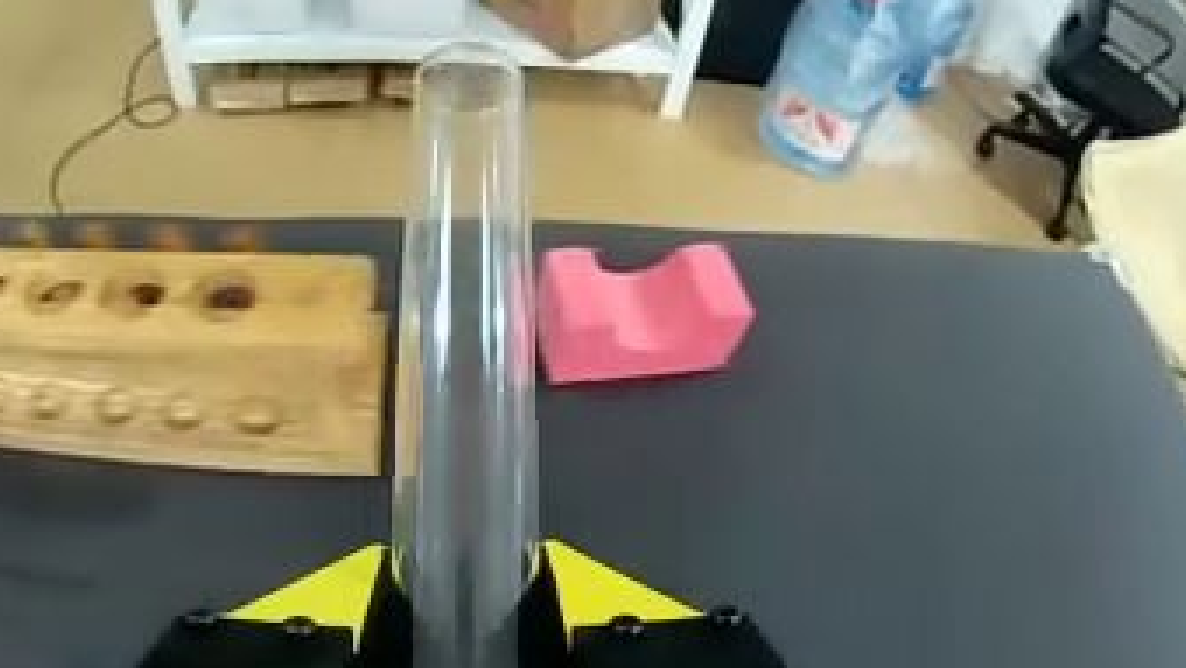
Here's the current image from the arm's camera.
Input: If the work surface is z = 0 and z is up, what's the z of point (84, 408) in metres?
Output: Relative to the work surface, the height of point (84, 408) is 0.017 metres.
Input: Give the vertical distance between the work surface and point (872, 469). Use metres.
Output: Measured up from the work surface, point (872, 469) is at 0.000 metres.
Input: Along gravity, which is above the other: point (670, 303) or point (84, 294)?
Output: The one that's higher is point (84, 294).
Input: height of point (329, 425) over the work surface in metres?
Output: Point (329, 425) is 0.018 metres above the work surface.
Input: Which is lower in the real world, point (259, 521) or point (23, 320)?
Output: Of point (259, 521) and point (23, 320), point (259, 521) is lower.
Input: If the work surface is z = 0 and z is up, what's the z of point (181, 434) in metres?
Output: Point (181, 434) is 0.016 metres above the work surface.
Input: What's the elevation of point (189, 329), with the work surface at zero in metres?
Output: Relative to the work surface, the height of point (189, 329) is 0.086 metres.
